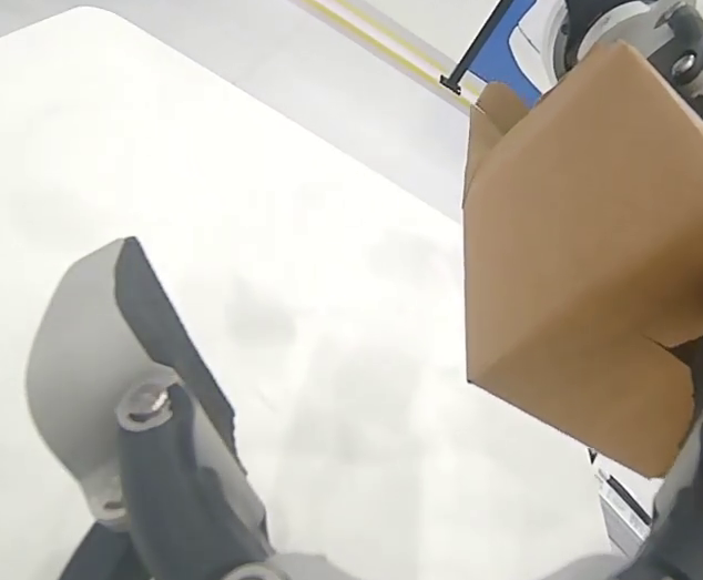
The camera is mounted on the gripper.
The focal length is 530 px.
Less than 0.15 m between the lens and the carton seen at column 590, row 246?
Yes
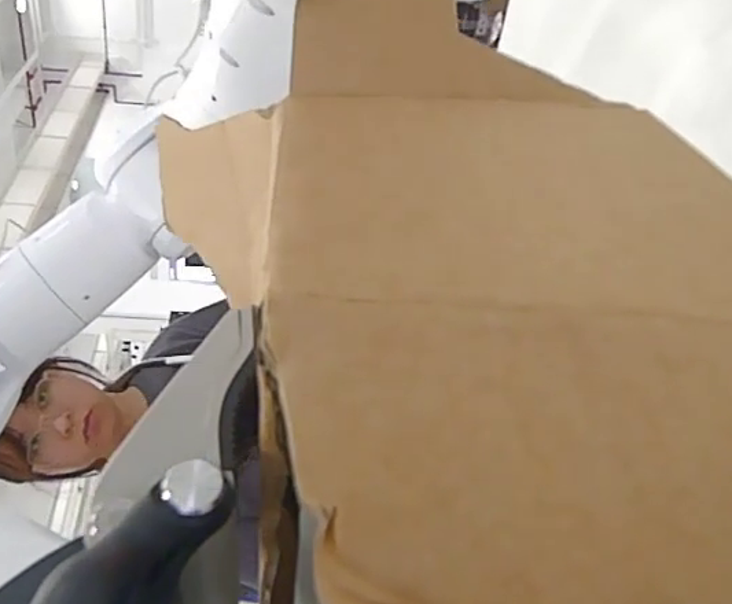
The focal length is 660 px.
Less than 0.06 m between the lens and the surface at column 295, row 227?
No
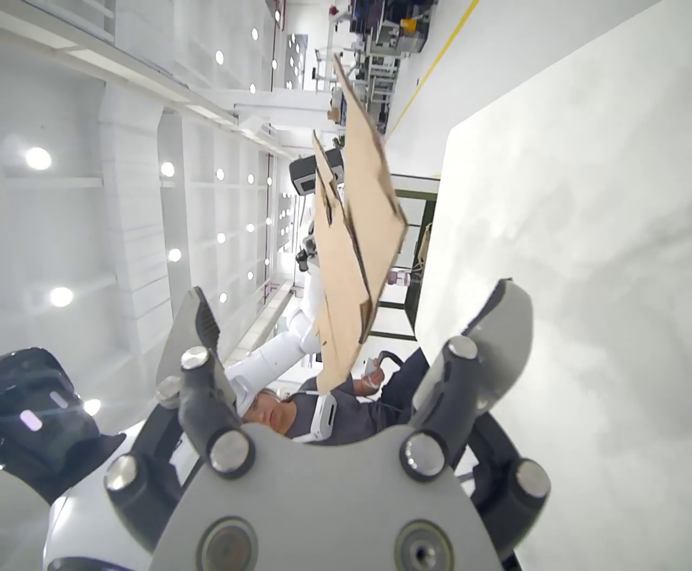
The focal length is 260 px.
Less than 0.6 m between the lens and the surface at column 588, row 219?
Yes
